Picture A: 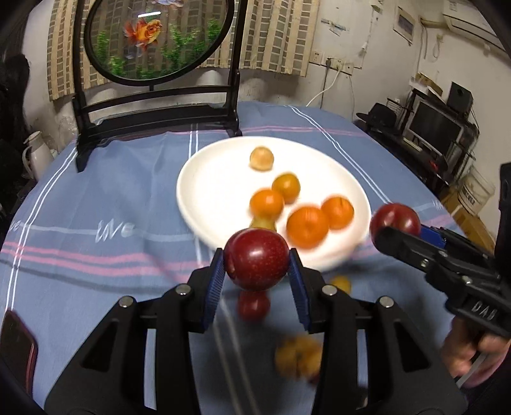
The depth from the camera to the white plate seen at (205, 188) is 25.2 cm.
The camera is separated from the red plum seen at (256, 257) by 9.5 cm.
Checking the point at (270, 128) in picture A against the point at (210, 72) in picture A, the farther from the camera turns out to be the point at (210, 72) in picture A.
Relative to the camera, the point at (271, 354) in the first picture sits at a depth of 12.8 cm.
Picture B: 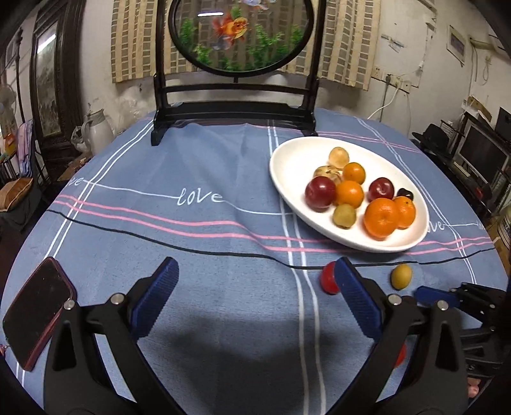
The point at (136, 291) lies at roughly 7.1 cm from the camera.
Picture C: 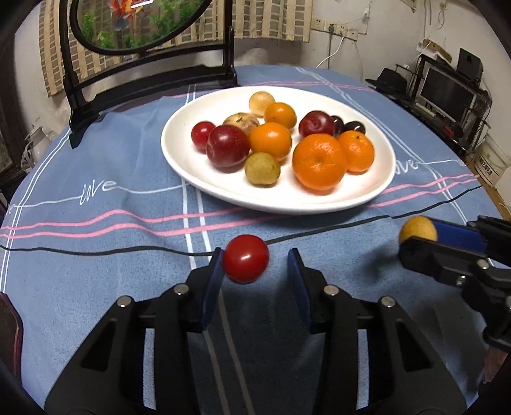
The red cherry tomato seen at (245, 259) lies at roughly 10.8 cm from the camera.
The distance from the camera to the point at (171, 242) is 13.3 cm.
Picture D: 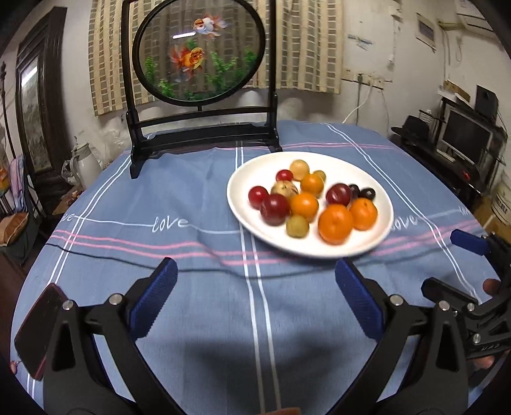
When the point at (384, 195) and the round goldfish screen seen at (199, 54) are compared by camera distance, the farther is the round goldfish screen seen at (199, 54).
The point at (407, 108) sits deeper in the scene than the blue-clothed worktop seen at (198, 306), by 81.4 cm.
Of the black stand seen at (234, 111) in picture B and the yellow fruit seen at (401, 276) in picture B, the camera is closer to the yellow fruit.
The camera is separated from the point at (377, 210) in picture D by 26.4 cm.
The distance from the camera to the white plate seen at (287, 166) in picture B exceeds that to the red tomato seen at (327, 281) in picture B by 13.0 cm.
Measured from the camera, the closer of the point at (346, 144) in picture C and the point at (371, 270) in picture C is the point at (371, 270) in picture C.
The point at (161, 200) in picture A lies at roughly 23.6 cm from the camera.
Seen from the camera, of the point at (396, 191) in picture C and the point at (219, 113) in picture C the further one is the point at (219, 113) in picture C.
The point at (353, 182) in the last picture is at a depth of 32.8 cm.
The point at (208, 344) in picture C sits 9.0 cm from the camera.
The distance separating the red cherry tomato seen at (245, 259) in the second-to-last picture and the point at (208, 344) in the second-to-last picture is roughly 5.7 cm.
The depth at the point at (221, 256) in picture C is 11.1 cm.
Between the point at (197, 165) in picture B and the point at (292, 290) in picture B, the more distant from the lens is the point at (197, 165) in picture B.
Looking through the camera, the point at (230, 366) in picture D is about 12.4 cm away.
